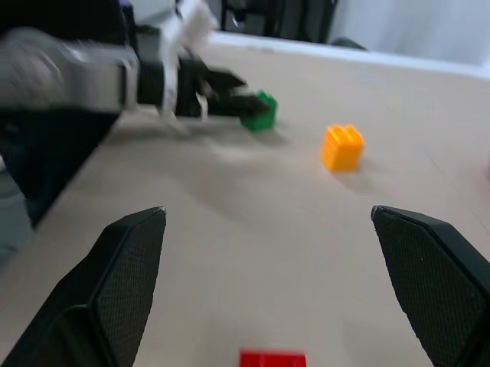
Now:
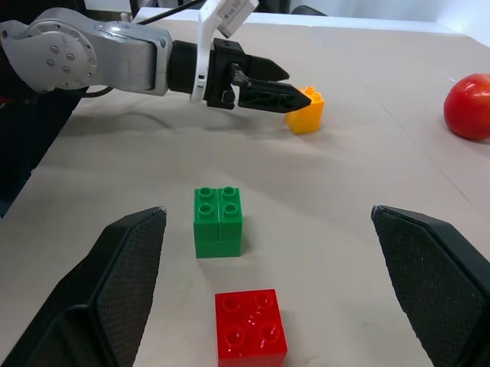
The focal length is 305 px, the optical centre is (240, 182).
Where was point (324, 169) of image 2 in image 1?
[359, 212]
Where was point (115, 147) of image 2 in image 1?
[152, 169]
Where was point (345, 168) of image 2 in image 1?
hidden
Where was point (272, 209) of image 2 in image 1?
[303, 251]
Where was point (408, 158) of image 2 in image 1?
[449, 209]
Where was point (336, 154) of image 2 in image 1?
[372, 197]
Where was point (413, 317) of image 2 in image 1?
on the gripper
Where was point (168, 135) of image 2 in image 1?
[204, 161]
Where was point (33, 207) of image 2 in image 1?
[68, 222]
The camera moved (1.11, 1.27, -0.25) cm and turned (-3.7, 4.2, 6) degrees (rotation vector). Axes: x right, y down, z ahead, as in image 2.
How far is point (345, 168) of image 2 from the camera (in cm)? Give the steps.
Match in image 1: hidden, so can't triangulate
Depth by eye: about 31.1 cm
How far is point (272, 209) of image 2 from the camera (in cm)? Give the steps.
Match in image 1: (303, 251)
Lens distortion: small
With the camera's turn undone = (303, 251) rotated by (3.7, -4.2, -6) degrees = (285, 224)
Disparity in y = 224 - 209 = 15 px
Pixels from centre = 224 - 182 = 42 px
Depth = (focal length * move down - pixels from centre * move ahead) / disparity = (305 * 1.27 - 42 * (-0.25)) / 15 = (387.35 - (-10.5)) / 15 = 397.85 / 15 = 26.5 cm
